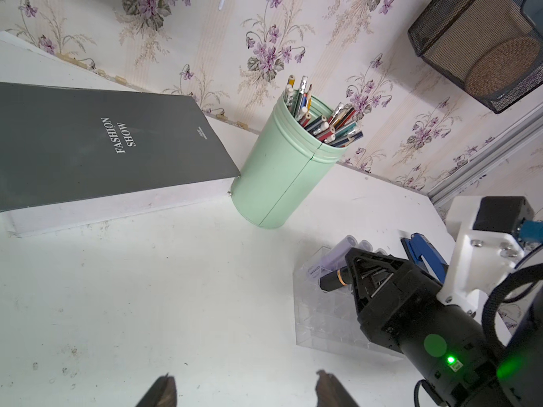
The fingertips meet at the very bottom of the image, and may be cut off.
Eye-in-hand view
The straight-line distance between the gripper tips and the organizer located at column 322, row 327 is 11.5 inches.
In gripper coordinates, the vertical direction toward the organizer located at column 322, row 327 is down.
